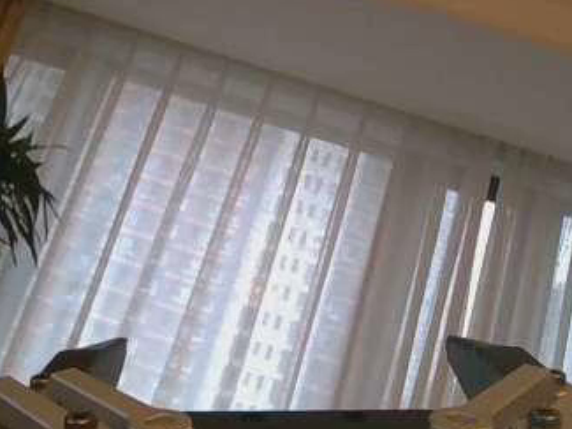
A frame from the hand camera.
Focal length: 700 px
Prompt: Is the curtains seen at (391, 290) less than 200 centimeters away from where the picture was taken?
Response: nope

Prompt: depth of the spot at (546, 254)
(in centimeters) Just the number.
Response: 275.1

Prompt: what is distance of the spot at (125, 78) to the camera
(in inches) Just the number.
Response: 106.8

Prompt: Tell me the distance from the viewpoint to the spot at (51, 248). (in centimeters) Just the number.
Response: 251.4

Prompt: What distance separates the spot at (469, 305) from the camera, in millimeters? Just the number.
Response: 2658

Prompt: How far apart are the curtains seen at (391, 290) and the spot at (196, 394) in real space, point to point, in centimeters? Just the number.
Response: 80.7

